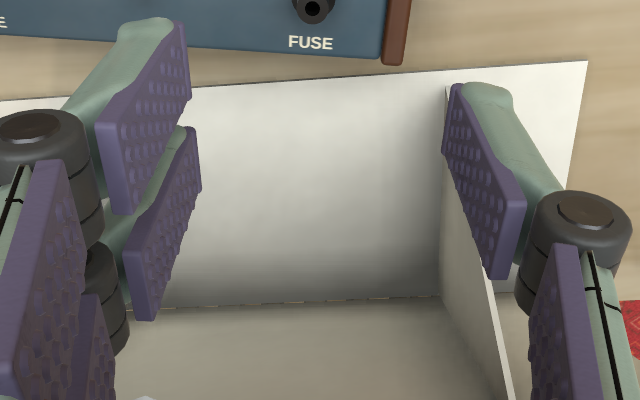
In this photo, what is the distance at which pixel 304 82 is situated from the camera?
38.2cm

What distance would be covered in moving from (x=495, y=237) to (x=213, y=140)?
319 millimetres

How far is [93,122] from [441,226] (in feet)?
1.18

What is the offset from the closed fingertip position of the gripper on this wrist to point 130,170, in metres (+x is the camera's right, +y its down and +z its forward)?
(-0.031, 0.006, -0.031)

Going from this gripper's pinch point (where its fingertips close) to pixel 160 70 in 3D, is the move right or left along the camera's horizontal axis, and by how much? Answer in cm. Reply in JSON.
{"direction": "left", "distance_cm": 3.0}

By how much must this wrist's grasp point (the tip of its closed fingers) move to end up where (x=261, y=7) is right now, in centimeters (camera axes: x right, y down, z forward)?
(-2.9, -8.6, 17.4)

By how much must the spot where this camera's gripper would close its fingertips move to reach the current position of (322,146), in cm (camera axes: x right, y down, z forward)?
(0.2, -2.5, 27.6)

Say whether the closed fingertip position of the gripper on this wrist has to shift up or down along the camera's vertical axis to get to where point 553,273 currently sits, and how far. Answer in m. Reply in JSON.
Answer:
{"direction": "down", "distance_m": 0.022}

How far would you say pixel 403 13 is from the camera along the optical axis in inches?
11.99

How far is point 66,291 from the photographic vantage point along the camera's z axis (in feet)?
0.26

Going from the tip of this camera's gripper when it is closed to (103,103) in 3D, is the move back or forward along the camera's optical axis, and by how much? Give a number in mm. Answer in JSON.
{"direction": "back", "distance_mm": 31}

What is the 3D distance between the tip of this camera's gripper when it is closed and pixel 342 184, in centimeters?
29.3

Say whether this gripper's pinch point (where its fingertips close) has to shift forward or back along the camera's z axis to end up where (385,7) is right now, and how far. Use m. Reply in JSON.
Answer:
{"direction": "forward", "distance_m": 0.174}

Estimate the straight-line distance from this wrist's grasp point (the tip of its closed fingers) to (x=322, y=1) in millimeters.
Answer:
172

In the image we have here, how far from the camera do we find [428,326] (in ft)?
1.33

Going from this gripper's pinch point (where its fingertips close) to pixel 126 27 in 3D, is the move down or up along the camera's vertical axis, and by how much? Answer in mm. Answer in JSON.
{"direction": "up", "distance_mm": 25}

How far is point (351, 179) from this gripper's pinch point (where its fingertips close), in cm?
29.1

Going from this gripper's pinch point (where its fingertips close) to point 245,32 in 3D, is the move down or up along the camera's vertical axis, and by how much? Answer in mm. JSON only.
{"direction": "up", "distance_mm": 75}

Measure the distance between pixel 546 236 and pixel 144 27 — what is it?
0.09 meters

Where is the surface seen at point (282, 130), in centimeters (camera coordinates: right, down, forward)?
(-2.5, -4.6, 40.2)
